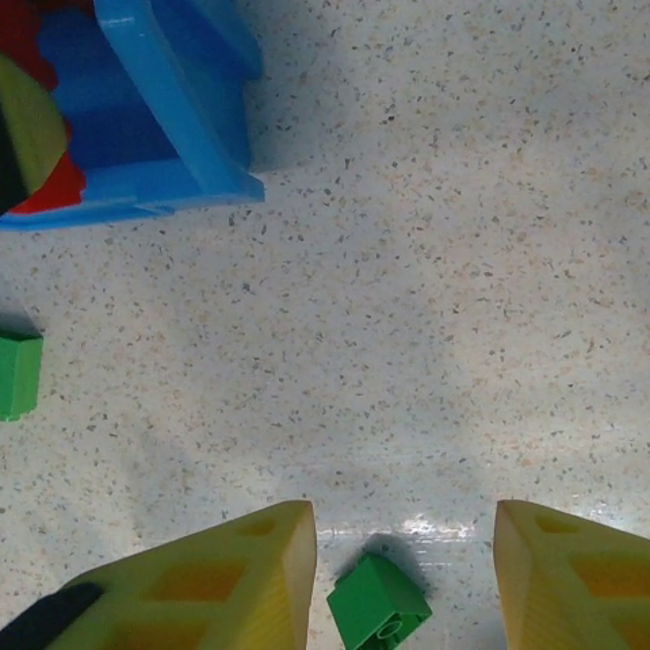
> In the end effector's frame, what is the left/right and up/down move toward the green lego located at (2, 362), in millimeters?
Left: 191 millimeters, down: 53 millimeters.
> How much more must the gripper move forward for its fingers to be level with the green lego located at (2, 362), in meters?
Roughly 0.149 meters.
